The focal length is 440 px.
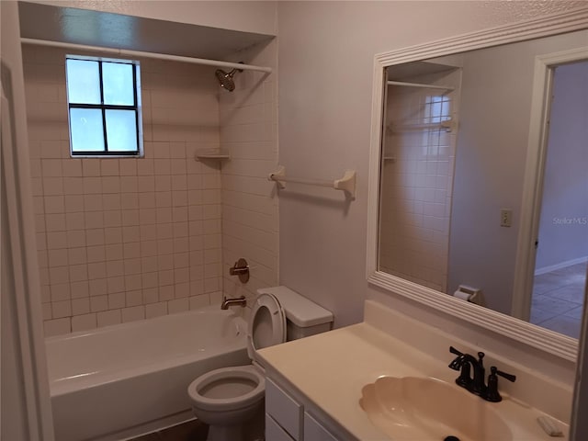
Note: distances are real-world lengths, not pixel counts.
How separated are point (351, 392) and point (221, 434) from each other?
117cm

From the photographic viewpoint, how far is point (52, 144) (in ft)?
9.17

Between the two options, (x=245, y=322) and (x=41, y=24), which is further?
(x=245, y=322)

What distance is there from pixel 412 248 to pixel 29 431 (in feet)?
4.67

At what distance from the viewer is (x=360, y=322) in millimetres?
2016

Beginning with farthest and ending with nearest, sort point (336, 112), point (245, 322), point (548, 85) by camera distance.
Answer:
point (245, 322) → point (336, 112) → point (548, 85)

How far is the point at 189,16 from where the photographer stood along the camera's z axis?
2279mm

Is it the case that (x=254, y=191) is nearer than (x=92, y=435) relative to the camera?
No

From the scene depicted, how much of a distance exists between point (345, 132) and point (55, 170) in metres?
1.93

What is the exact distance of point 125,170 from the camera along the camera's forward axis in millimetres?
3033

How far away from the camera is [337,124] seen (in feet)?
6.78

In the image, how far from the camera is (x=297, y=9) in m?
2.32

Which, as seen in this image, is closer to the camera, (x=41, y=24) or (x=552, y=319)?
(x=552, y=319)

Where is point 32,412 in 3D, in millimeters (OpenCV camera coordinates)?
(-401, 294, 678)

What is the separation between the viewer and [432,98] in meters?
1.64

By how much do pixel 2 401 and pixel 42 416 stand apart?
18 centimetres

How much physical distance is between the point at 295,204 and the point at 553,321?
146 centimetres

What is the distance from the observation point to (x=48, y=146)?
9.13 feet

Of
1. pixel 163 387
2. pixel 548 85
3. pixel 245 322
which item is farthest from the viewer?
pixel 245 322

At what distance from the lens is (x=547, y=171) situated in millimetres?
1278

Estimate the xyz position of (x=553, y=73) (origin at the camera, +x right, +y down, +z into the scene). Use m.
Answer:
(0.74, -0.42, 1.26)

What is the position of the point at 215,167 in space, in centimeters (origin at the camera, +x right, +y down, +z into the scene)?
(-59, -40, 334)

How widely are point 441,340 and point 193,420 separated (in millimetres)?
1765
